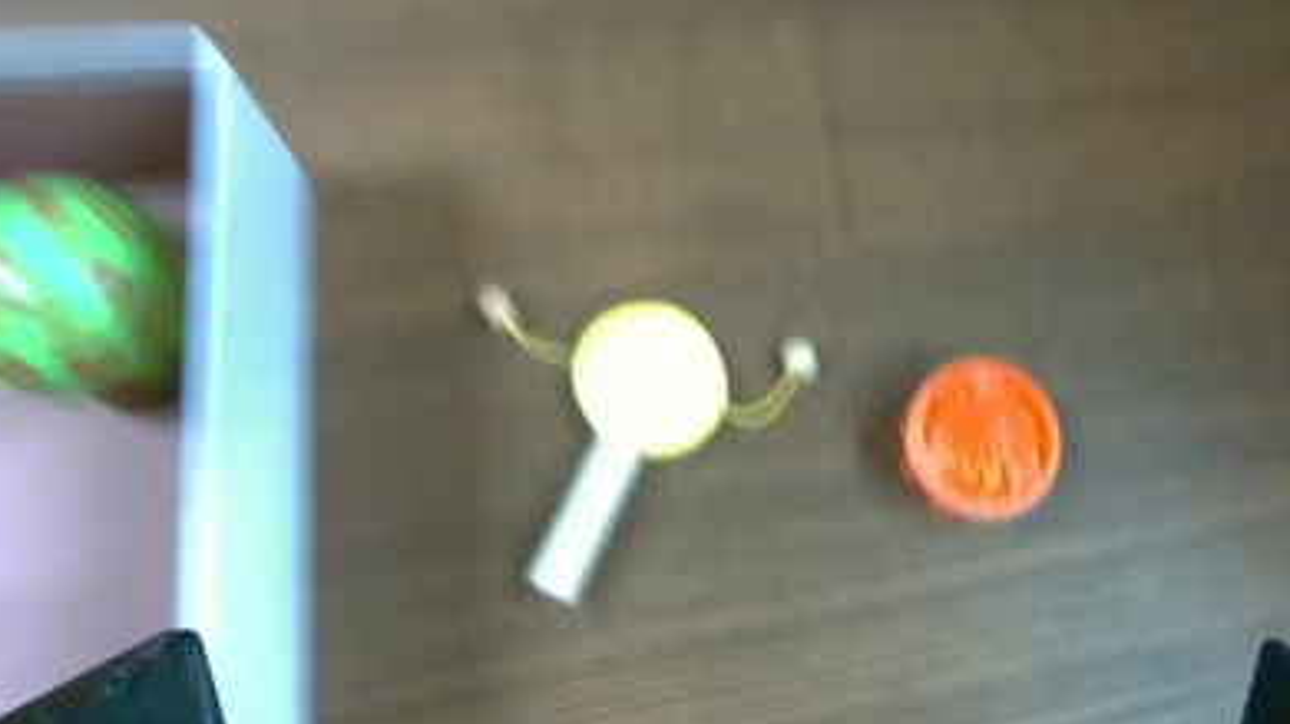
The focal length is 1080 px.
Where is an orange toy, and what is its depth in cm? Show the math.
Position in the image: (984, 428)
Edge pixels: (982, 358), (982, 520)
Apparent span = 520 - 358 = 162 px
True span: about 5.3 cm
Depth = focal length * true span / apparent span = 1080 * 5.3 / 162 = 35.3 cm
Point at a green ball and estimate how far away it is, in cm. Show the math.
Position in the image: (57, 259)
Edge pixels: (49, 393), (67, 175)
Apparent span = sqrt((67 - 49)^2 + (393 - 175)^2) = 219 px
True span: about 6.4 cm
Depth = focal length * true span / apparent span = 1080 * 6.4 / 219 = 31.6 cm
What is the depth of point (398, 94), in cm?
39.4
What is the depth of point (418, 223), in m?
0.38
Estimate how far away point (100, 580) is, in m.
0.33
